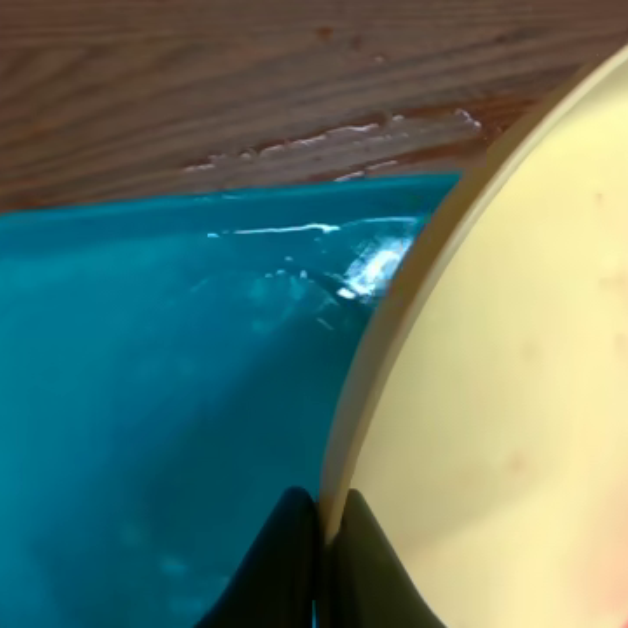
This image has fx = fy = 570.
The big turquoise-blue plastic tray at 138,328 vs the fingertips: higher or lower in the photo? Higher.
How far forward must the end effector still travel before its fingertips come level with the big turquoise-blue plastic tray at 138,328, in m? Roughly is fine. Approximately 0.17 meters.
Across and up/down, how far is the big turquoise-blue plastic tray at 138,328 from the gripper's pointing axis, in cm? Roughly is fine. Left: 9 centimeters, down: 5 centimeters.
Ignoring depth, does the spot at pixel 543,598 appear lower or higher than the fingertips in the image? Lower.
